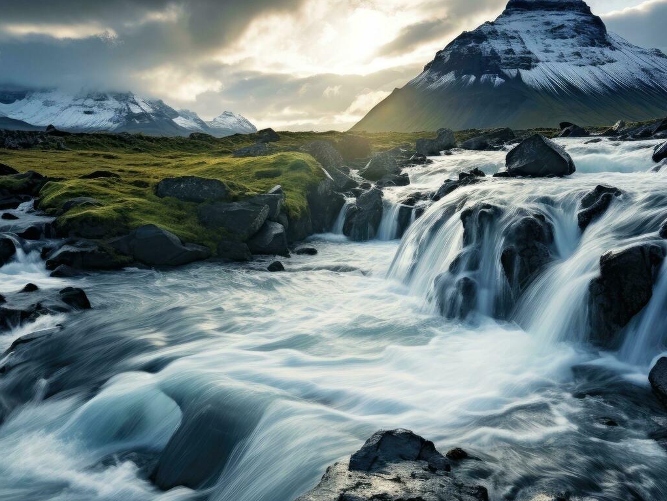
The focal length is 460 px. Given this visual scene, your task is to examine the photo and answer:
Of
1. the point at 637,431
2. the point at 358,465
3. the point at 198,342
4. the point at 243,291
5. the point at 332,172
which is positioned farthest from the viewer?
the point at 332,172

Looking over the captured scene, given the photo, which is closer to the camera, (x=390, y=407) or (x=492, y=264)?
(x=390, y=407)

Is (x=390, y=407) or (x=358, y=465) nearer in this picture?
(x=358, y=465)

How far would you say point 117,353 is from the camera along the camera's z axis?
1211cm

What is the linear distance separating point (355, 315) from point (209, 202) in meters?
12.8

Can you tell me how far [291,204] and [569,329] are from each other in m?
18.9

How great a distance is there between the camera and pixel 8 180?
97.6 ft

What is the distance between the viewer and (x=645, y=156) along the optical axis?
1092 inches

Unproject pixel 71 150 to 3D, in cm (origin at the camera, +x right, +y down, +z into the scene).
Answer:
(-3738, -1433, 6809)

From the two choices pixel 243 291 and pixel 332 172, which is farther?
pixel 332 172

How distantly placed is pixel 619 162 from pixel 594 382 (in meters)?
24.7

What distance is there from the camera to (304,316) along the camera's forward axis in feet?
49.6

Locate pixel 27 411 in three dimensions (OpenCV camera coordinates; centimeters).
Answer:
(-630, 333, 982)

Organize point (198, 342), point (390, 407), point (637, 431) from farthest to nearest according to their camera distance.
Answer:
1. point (198, 342)
2. point (390, 407)
3. point (637, 431)

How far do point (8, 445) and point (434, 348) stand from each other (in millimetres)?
9289

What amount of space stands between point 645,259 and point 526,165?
1440 cm

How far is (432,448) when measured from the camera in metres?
6.12

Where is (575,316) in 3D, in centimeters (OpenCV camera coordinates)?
(591, 160, 1103)

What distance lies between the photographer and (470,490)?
17.6 ft

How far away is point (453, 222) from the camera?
59.5ft

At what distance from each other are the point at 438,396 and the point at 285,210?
59.9ft

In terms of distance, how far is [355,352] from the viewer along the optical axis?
12221 millimetres

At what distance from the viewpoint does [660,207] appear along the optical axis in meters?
12.6
